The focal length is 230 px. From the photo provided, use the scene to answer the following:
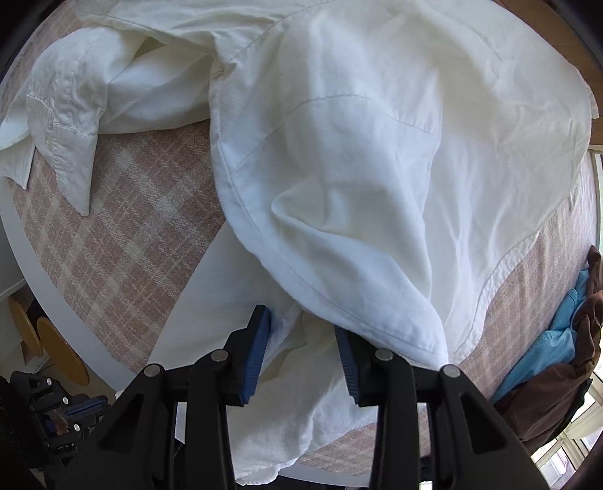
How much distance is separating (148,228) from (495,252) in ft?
0.847

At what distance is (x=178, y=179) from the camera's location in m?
0.117

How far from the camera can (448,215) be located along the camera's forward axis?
0.405ft

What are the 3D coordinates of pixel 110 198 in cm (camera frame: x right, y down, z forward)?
(-12.4, -3.4, 10.7)

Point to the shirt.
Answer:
(377, 151)

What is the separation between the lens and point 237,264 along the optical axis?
12.8cm

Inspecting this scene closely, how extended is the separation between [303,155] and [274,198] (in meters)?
0.021

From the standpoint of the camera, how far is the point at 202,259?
0.428ft

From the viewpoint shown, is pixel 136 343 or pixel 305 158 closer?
pixel 305 158

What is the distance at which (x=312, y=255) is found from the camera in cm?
8.6

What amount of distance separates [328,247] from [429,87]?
0.114 meters

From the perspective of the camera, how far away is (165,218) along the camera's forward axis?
0.120m

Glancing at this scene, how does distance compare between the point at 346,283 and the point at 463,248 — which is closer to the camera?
the point at 346,283

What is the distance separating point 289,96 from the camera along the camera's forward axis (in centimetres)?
7.6

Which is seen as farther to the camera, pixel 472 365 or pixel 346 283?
pixel 472 365

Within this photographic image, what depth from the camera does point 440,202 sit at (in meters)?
0.120

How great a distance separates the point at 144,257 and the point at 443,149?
0.649ft

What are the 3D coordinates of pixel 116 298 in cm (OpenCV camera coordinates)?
(-13.4, 3.4, 12.3)
